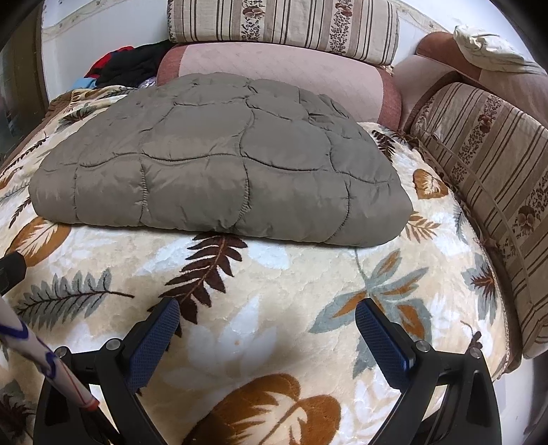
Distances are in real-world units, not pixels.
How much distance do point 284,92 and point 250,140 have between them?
8.14 inches

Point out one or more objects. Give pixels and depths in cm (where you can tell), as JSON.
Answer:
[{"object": "folded quilted garment", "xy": [214, 162], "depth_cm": 18.3}, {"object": "striped cushion", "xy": [281, 18]}, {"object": "pink bolster", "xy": [289, 74], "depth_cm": 52.0}]

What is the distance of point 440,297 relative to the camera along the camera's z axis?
0.208 m

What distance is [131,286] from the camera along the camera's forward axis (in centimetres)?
17.3

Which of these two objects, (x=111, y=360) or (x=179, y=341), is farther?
(x=179, y=341)

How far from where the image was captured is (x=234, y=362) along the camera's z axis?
14.7cm

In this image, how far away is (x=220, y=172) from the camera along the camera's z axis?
0.182 meters

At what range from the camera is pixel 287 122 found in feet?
0.786

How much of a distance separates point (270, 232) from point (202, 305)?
0.095m

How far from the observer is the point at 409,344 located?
66 millimetres

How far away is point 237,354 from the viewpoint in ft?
0.500

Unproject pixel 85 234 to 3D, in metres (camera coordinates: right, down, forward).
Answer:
(-0.243, 0.010, 0.201)

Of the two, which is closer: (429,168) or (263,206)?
(263,206)

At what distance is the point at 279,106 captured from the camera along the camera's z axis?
0.871ft

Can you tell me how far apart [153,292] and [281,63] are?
0.642 metres

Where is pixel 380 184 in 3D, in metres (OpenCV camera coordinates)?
(0.121, -0.045, 0.225)

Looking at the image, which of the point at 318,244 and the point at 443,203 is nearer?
the point at 318,244

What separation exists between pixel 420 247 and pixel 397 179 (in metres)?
0.111
